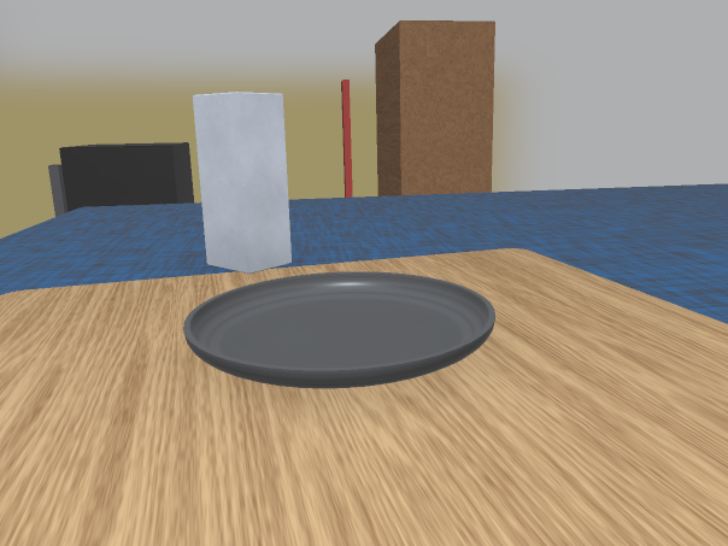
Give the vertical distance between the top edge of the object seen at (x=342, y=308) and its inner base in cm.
1.5 cm.
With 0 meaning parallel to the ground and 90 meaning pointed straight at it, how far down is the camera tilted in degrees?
14°.
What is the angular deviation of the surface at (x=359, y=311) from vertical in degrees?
90°.
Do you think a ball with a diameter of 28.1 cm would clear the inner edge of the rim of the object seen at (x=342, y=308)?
Nope.
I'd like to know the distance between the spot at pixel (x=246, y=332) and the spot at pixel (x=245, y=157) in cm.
17.1 cm.
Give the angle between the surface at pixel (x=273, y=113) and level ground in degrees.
90°.
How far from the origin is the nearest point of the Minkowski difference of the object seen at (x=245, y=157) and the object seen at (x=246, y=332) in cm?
8.6 cm.
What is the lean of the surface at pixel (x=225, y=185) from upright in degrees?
0°.
